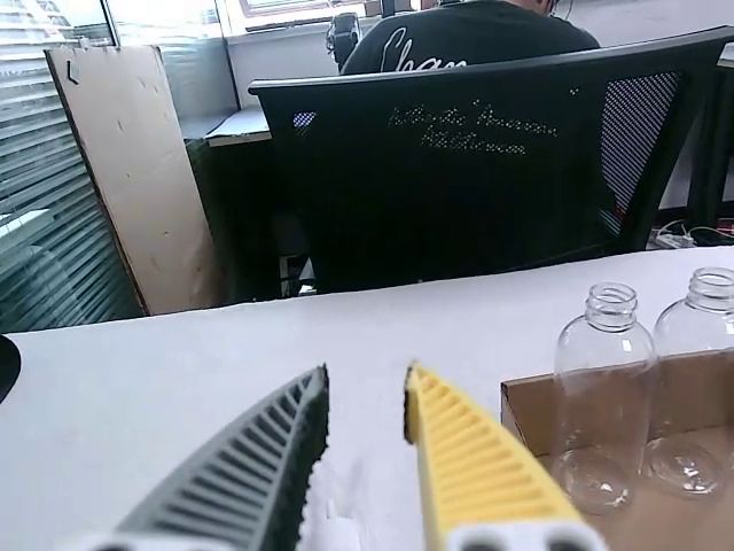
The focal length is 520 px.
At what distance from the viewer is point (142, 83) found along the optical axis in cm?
115.5

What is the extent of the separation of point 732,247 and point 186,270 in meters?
1.10

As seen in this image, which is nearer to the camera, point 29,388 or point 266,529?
point 266,529

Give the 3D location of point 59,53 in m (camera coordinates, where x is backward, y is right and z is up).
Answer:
(-0.879, -0.525, 0.377)

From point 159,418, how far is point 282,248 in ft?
5.51

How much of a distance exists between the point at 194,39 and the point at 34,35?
746 millimetres

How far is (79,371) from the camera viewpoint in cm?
42.6

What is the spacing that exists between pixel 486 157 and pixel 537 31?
0.21 meters

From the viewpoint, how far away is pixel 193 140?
1439 millimetres

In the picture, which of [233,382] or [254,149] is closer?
[233,382]

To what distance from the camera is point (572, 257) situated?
67.5 centimetres

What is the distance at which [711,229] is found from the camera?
1999mm

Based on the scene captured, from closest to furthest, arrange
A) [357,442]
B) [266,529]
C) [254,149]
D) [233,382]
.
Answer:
[266,529] → [357,442] → [233,382] → [254,149]

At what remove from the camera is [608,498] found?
25.3 centimetres

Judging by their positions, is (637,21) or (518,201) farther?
(637,21)

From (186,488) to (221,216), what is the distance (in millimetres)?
1539

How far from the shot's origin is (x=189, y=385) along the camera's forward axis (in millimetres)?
391

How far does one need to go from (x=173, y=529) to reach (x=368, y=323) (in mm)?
359

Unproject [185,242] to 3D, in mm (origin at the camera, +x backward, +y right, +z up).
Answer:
(-1269, -447, 80)

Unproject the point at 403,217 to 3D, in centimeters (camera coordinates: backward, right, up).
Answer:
(-61.4, 4.2, 6.9)

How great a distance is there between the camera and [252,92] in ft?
1.68

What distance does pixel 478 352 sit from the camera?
14.93 inches

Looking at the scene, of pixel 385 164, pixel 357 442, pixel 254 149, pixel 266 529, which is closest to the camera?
pixel 266 529
